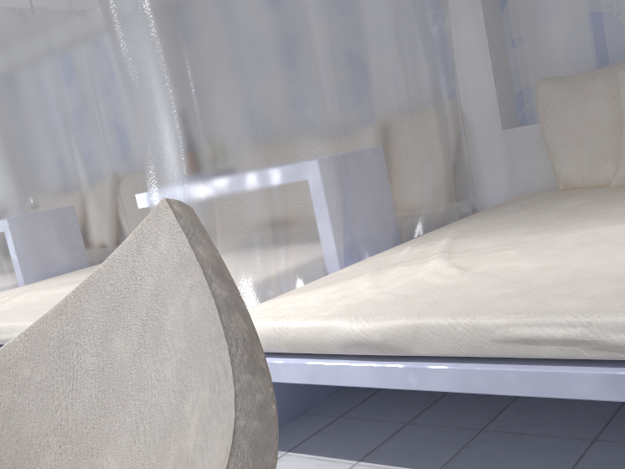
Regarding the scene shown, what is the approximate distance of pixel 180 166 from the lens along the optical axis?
206cm

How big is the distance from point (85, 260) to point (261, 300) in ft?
7.97

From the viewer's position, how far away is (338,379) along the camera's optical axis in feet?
5.57

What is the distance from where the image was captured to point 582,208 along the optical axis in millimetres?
2585

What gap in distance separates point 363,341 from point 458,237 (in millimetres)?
934

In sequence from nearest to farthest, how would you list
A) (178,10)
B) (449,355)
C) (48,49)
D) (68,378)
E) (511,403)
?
1. (68,378)
2. (449,355)
3. (511,403)
4. (178,10)
5. (48,49)

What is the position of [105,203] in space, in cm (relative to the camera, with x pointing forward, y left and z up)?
(447, 122, 18)

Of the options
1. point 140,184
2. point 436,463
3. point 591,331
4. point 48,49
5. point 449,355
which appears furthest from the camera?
point 140,184

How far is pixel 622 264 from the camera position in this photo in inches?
64.4

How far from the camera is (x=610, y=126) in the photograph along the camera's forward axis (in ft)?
10.0

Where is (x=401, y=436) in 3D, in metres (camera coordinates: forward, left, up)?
(1.95, -0.24, -0.54)

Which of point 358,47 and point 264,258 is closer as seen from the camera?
point 264,258

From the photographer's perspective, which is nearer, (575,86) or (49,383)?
(49,383)

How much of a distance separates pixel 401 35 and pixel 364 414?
5.26 ft

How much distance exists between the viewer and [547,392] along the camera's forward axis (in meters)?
1.37

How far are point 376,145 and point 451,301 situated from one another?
4.25ft

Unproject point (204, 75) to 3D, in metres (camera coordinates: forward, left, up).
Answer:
(2.20, 0.32, 0.46)

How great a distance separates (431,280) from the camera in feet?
6.03

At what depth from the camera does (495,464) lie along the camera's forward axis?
168 centimetres

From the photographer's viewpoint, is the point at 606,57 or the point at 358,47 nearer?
the point at 358,47

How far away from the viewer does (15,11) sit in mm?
4171

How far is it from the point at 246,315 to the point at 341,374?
0.86 meters

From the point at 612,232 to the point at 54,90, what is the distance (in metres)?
3.34
